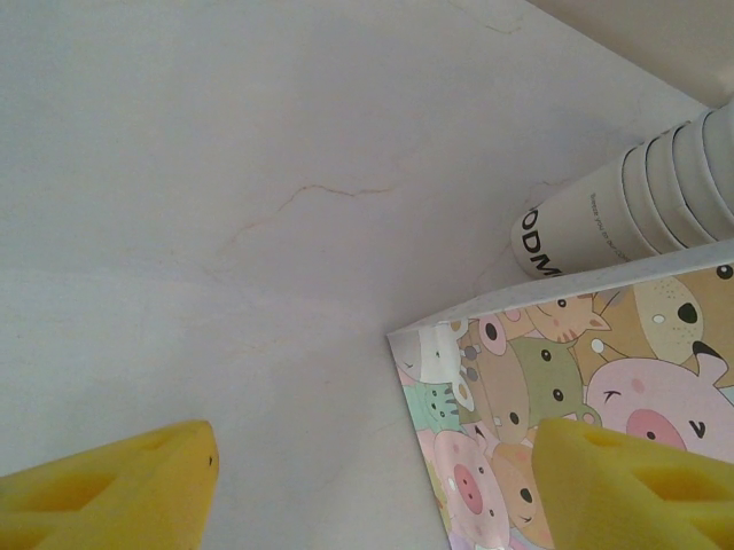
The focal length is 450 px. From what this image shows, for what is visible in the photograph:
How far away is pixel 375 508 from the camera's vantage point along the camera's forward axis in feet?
0.902

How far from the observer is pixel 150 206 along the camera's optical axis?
25.3cm

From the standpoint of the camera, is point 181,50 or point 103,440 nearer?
point 103,440

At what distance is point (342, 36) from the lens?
1.161ft

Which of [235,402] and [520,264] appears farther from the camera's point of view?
[520,264]

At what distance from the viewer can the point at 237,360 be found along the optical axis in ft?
0.840

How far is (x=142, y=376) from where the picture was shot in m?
0.231

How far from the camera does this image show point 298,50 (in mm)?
329

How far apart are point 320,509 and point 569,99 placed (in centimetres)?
47.9

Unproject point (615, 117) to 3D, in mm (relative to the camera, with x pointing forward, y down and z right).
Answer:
(538, -189, 298)

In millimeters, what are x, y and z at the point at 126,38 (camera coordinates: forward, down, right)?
(269, -142, -145)

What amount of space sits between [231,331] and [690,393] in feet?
0.710

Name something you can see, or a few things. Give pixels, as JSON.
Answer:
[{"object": "bag", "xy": [574, 367]}]

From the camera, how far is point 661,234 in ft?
0.939

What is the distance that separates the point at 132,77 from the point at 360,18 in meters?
0.193

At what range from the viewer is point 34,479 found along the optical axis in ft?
0.222

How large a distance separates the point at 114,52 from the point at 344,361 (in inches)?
9.11

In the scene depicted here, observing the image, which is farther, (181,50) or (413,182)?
(413,182)
